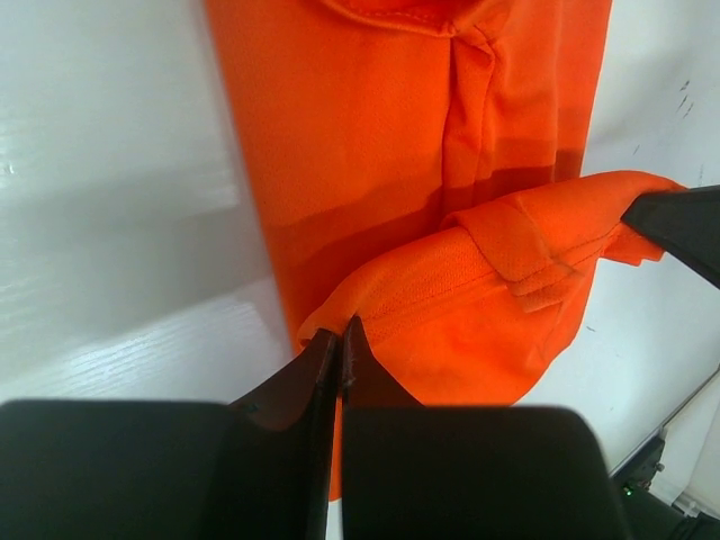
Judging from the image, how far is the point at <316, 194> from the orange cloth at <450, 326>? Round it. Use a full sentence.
Measured point to point, the point at <316, 194> and the orange cloth at <450, 326> are 3 inches apart.

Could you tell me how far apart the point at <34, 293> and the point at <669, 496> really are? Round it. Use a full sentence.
In the real scene, the point at <34, 293> and the point at <669, 496> are separated by 35 inches, point to point.

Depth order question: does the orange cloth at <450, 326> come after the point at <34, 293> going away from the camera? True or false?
true

